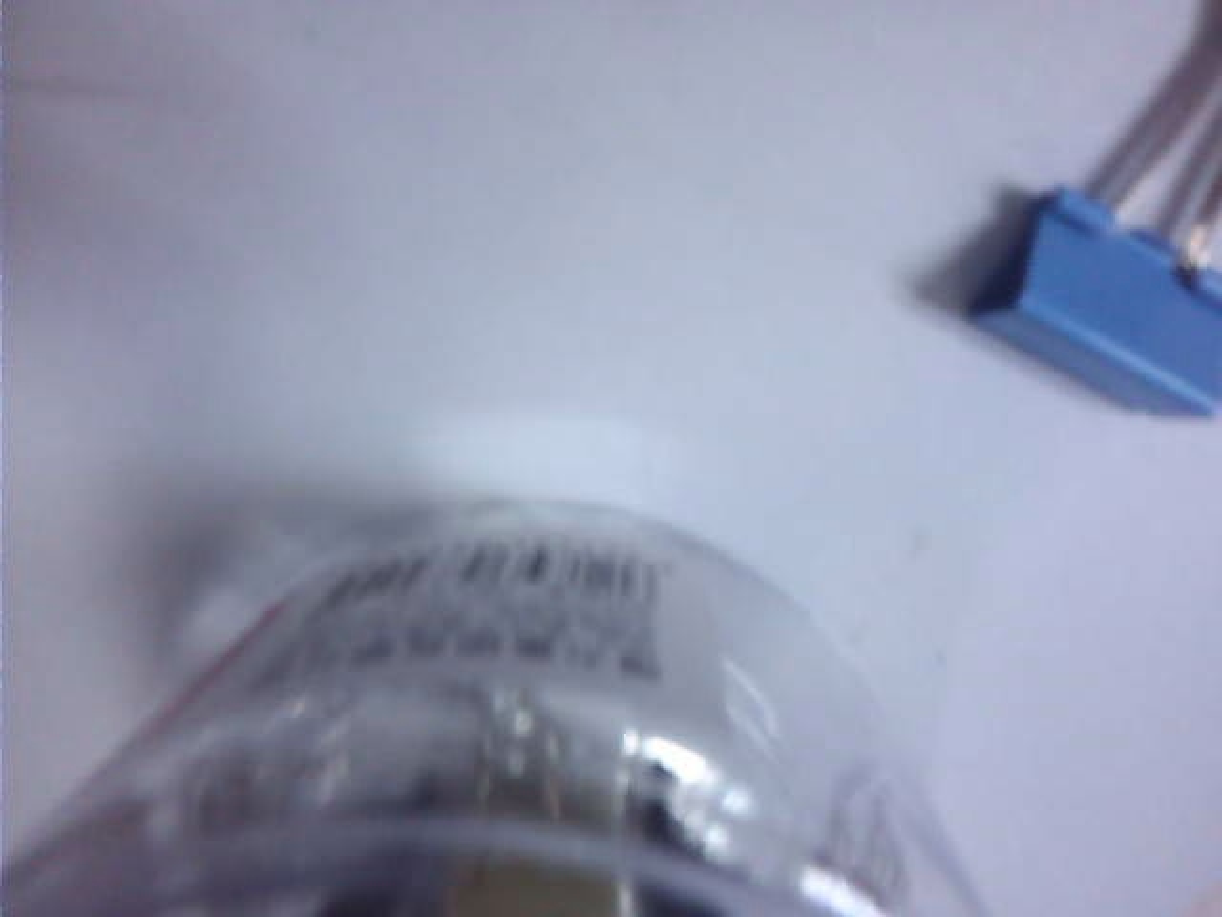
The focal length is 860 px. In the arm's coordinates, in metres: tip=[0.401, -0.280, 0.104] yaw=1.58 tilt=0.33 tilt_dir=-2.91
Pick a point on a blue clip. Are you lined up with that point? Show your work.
Blue clip: at (1096, 297)
Where the gripper would land: (569, 718)
Offset right in the image ≈ 0.057 m
Offset up in the image ≈ 0.056 m
Image right, in the arm's axes = (cos(yaw), sin(yaw)) = (cos(1.58), sin(1.58)) = (-0.009, 1.000)
Image up, in the arm's axes = (-sin(yaw), cos(yaw)) = (-1.000, -0.009)
Move = offset right × image right + offset up × image up = 0.057 × (-0.009, 1.000) + 0.056 × (-1.000, -0.009) = (-0.057, 0.056) m
Goal = tip + move = (0.401, -0.280) + (-0.057, 0.056) = (0.344, -0.224) m
Length of the move = √((-0.057)² + 0.056²) = 0.080 m
Lined up (within 0.02 m)? 0.080 ≥ 0.02, so no
